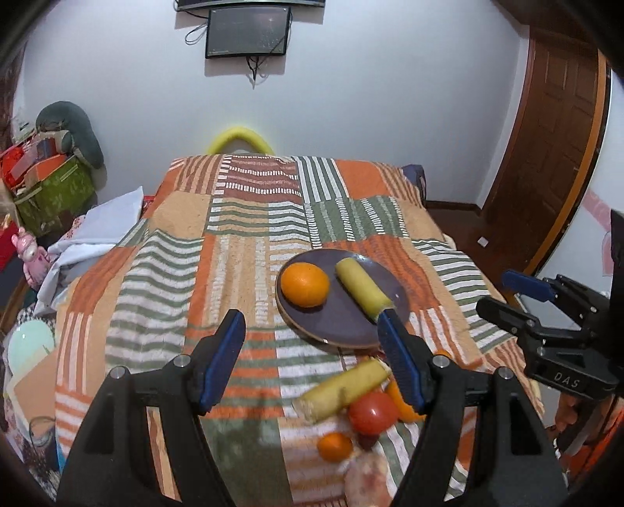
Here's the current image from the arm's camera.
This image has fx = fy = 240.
Input: Give me the range from the camera to the red tomato at (373, 412). (in mm)
Output: 183
Input: How broad is the big orange at (304, 284), in mm?
Output: 62
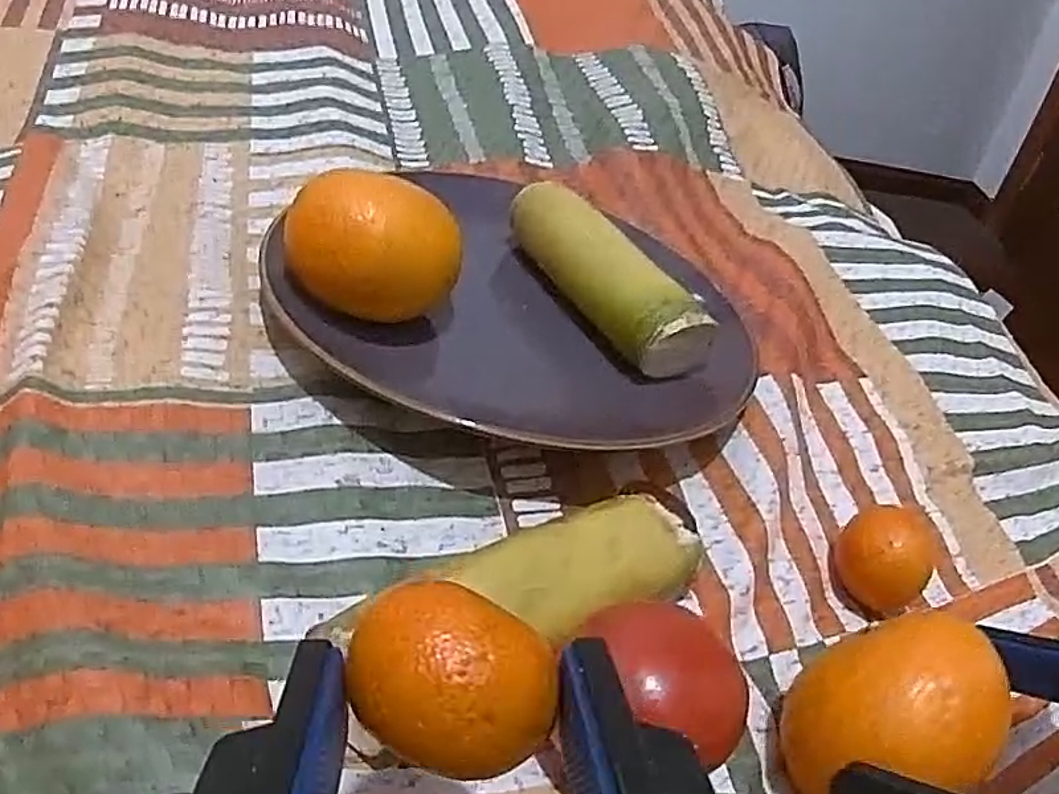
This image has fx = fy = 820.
Input: Give me the range from the camera to the red tomato at (679, 676). (in mm)
Output: 175
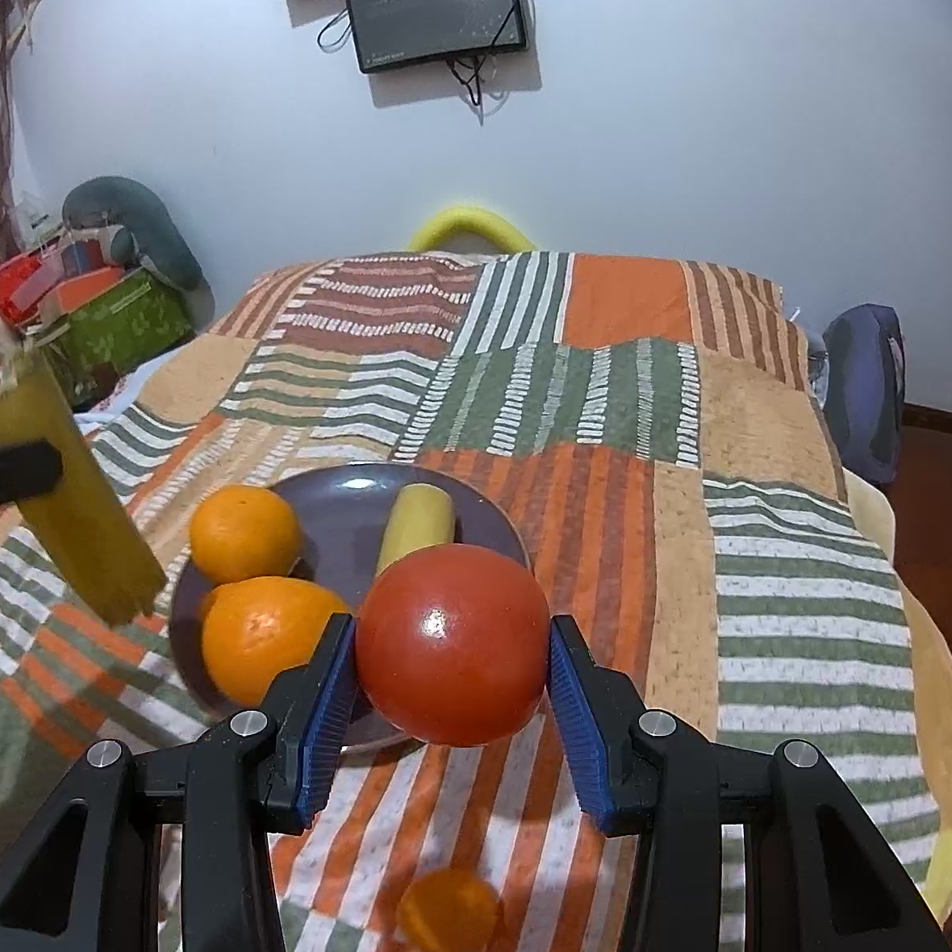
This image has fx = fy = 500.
Input: Give me the range from the camera to the red tomato at (455, 623). (in mm)
Output: 99
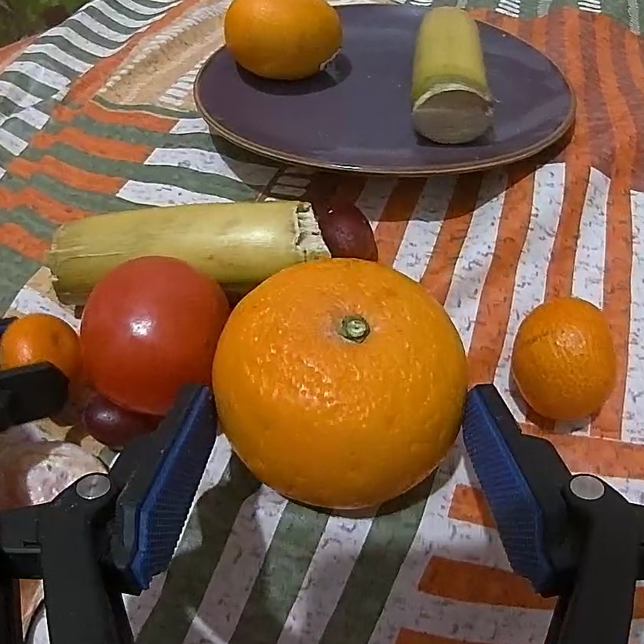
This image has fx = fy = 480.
Input: Give me the range from the camera to the dark purple plate at (339, 119). (in mm)
Output: 218
